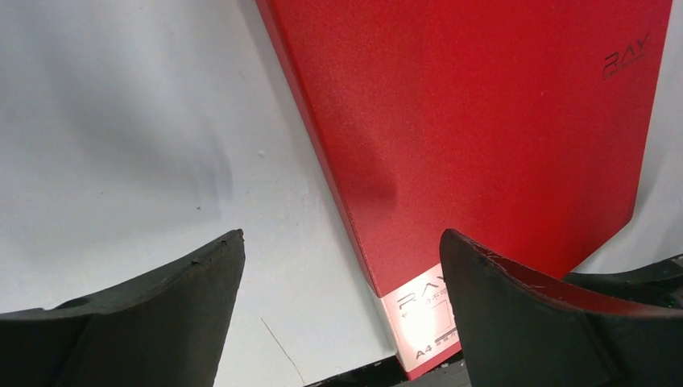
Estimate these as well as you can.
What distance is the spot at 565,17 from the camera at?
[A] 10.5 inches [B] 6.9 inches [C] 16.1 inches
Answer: B
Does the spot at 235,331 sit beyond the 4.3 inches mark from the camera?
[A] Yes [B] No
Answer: A
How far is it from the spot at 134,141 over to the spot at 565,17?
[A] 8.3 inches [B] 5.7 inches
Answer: A
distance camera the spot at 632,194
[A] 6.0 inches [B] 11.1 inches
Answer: B
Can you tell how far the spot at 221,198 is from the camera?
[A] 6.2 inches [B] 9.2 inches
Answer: A
